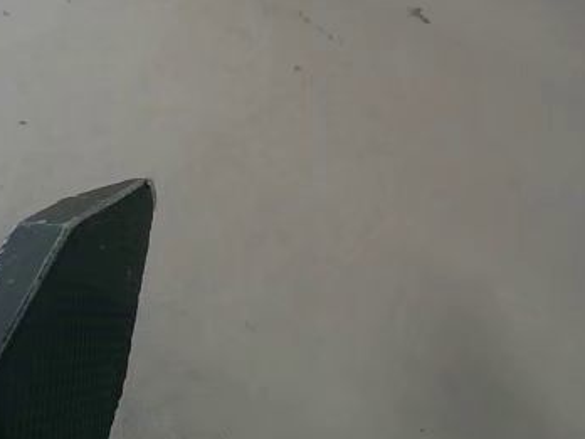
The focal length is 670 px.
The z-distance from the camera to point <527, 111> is 0.184 m.
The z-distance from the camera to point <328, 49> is 0.189 m.
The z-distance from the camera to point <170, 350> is 0.125 m.
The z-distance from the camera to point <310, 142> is 0.163 m.
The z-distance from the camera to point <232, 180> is 0.152 m.
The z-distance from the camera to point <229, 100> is 0.169 m.
